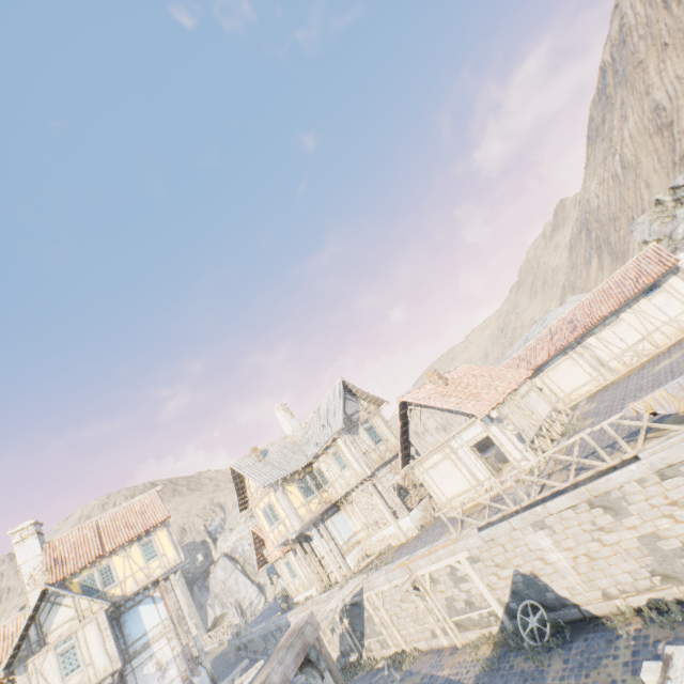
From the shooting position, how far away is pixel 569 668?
940 centimetres

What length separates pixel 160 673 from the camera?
797 inches

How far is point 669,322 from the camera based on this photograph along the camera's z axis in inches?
688

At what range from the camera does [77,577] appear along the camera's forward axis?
21.0 meters

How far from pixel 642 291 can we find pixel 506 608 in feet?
54.8

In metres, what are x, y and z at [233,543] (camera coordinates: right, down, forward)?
(-18.22, 33.83, 57.44)

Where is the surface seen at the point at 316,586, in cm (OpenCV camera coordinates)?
(-162, 1580, 2212)

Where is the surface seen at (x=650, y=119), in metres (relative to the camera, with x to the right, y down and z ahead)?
(43.13, -31.17, 47.84)

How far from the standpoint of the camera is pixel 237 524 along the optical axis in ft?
195

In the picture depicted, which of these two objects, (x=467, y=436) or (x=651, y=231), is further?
(x=651, y=231)

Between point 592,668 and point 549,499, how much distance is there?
400cm

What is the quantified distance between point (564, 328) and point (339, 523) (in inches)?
753

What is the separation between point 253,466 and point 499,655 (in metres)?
16.1

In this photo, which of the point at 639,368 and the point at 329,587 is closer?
the point at 639,368

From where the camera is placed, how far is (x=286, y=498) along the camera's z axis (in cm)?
2136

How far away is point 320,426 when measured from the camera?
77.4 ft

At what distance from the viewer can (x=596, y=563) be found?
398 inches

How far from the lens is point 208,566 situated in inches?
2189

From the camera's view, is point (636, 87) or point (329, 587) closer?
point (329, 587)

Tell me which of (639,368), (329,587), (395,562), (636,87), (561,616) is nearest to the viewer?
(561,616)

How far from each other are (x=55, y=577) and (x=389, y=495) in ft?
67.8

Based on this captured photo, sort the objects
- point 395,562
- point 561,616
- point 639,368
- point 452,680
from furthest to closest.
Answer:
1. point 639,368
2. point 395,562
3. point 452,680
4. point 561,616

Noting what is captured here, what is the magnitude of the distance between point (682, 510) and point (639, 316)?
13.3 metres
